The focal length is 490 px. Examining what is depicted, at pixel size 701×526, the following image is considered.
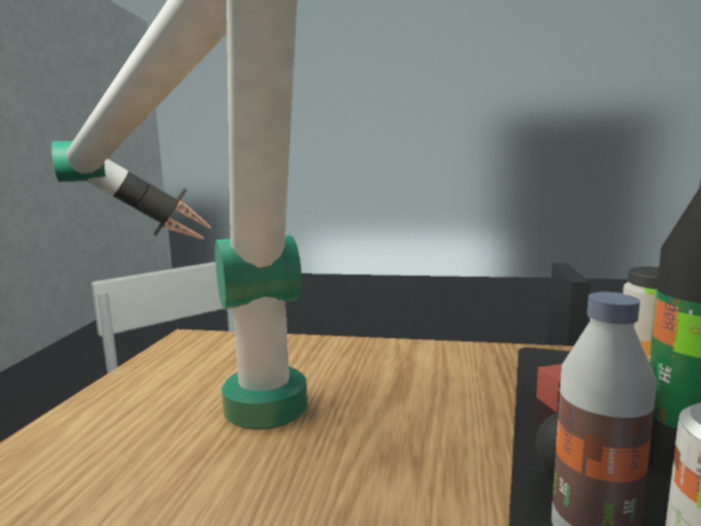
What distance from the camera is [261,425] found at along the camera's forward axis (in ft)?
1.632

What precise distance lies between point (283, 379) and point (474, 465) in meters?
0.209

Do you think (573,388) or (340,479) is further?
(340,479)

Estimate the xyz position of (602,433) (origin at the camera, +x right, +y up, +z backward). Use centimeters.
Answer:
(16.2, -10.9, -31.5)

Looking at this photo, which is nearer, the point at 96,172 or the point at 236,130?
the point at 236,130

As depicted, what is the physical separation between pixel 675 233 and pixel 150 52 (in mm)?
508

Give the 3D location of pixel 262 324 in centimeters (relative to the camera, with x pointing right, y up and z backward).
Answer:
(-8.9, -6.3, -49.7)

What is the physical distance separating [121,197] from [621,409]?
85.2 cm

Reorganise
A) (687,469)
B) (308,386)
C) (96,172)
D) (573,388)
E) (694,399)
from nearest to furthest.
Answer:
1. (687,469)
2. (573,388)
3. (694,399)
4. (308,386)
5. (96,172)

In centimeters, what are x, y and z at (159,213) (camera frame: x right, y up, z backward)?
(-35.8, 9.3, -92.0)

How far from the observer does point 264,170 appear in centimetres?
42.7

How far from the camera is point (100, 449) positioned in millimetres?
474

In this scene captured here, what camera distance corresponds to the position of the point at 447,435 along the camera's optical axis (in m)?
0.483

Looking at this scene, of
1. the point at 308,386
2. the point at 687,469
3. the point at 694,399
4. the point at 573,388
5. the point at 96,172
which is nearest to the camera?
the point at 687,469

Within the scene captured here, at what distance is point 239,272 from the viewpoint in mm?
471

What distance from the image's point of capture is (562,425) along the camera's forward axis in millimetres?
341

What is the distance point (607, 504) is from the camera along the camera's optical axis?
0.323 metres

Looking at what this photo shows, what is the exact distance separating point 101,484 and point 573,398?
0.388m

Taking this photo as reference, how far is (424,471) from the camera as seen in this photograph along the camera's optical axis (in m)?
0.428

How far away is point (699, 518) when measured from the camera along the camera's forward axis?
0.242 m

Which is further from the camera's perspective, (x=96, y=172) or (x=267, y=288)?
(x=96, y=172)

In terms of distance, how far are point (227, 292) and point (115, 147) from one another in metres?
0.399

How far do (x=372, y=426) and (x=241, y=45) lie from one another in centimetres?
37.3
